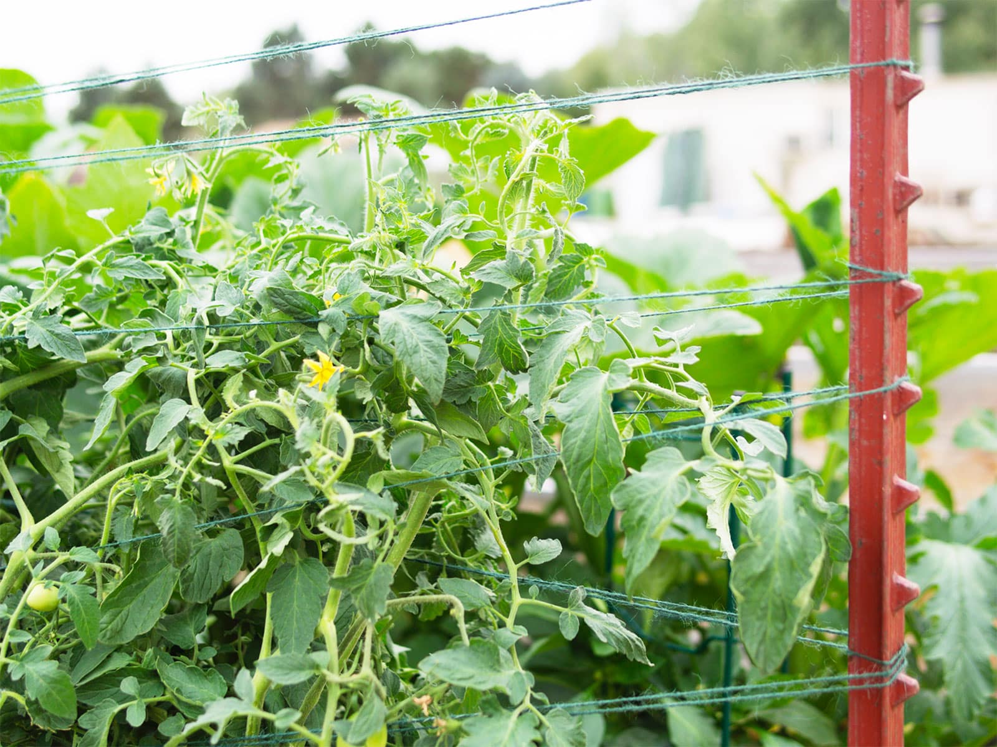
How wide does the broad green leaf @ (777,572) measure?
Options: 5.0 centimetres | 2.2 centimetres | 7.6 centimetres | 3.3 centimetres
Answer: 5.0 centimetres
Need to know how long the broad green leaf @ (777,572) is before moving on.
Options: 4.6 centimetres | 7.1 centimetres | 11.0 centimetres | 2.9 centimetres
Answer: 11.0 centimetres
